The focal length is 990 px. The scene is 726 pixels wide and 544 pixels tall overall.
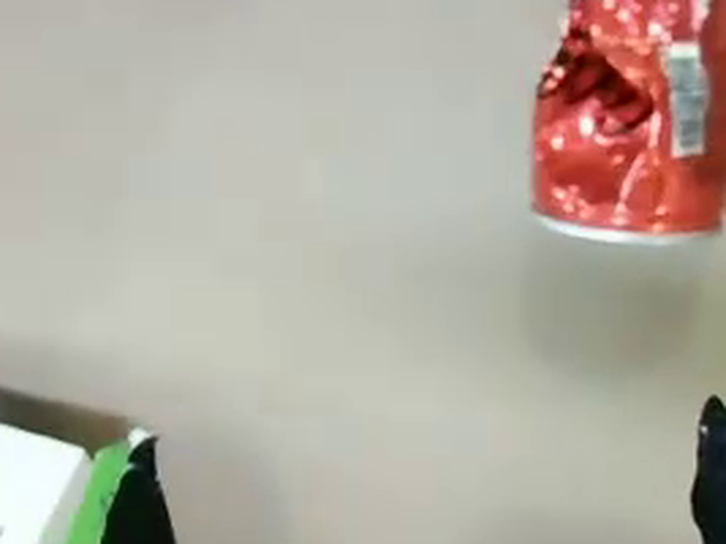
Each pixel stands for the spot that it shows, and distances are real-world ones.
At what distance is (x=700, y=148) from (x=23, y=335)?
29.2 centimetres

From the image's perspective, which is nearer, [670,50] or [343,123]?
[670,50]

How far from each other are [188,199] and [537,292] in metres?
0.134

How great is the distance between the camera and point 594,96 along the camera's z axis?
23.7 cm

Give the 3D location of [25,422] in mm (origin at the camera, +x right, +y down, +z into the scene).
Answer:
(-146, 66, 411)

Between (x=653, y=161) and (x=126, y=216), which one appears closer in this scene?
(x=653, y=161)

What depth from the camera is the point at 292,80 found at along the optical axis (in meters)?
0.323

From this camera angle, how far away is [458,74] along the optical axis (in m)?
0.294

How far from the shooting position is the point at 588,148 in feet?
0.784

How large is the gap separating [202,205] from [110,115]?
55 millimetres

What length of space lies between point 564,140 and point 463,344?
84 mm

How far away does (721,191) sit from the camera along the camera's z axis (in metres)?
0.242

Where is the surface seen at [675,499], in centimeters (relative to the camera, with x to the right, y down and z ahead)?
(9.0, 6.6, 27.1)

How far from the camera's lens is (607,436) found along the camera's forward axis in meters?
0.281

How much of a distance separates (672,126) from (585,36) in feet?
0.101

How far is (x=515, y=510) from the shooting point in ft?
0.969

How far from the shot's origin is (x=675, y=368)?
0.270 metres

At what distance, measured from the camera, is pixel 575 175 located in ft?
0.794

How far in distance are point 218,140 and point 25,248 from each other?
11.4 centimetres

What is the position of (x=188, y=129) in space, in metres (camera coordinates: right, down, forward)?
(-0.062, -0.051, 0.348)
